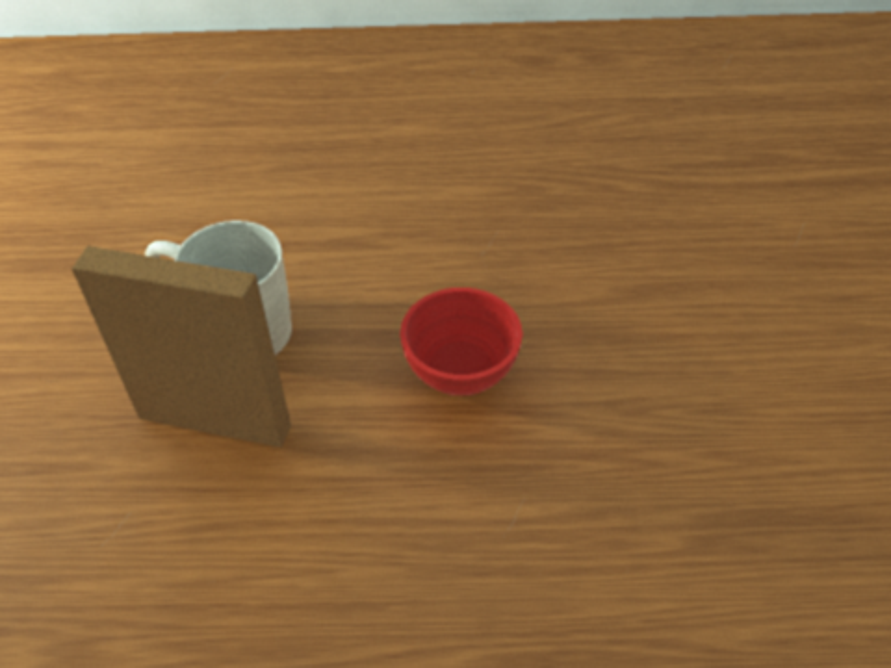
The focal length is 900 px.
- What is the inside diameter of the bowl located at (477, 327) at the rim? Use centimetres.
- ~7 centimeters
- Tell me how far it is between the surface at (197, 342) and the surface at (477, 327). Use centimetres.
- ~21 centimeters
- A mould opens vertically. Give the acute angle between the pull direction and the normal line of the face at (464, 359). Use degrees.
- ~0 degrees
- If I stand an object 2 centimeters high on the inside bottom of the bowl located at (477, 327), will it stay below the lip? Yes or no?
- Yes
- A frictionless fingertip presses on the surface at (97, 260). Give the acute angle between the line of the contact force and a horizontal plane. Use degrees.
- ~89 degrees
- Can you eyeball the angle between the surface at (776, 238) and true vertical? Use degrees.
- ~90 degrees
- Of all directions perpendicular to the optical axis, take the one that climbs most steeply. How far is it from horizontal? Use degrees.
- ~41 degrees
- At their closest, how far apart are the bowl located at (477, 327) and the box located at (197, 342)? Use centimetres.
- ~8 centimeters
